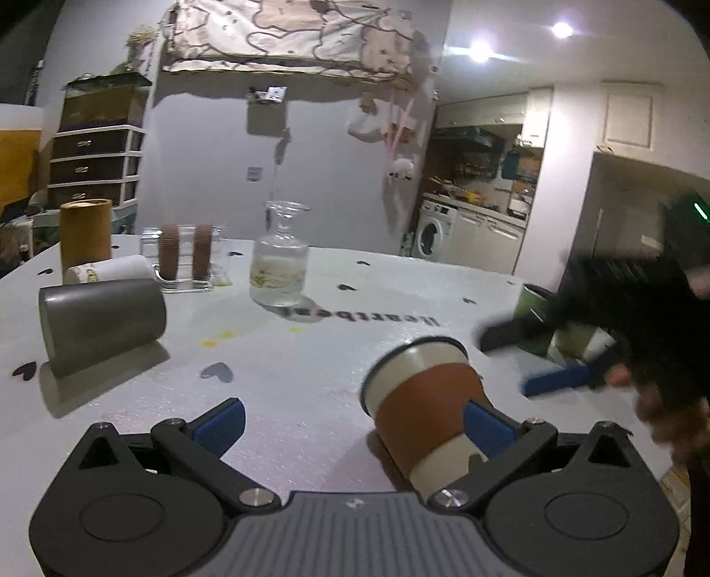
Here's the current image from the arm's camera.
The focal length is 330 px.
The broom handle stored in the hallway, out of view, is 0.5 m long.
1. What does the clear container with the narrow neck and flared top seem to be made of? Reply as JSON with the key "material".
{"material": "glass"}
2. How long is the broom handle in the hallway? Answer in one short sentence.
The broom handle is 0.5 m long.
3. Determine whether the white cup located at (107, 271) or the brown sleeve located at (426, 409) is closer to the camera.
brown sleeve
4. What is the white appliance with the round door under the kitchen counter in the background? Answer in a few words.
A washing machine
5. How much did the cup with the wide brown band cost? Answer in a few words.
Can't tell from the photo
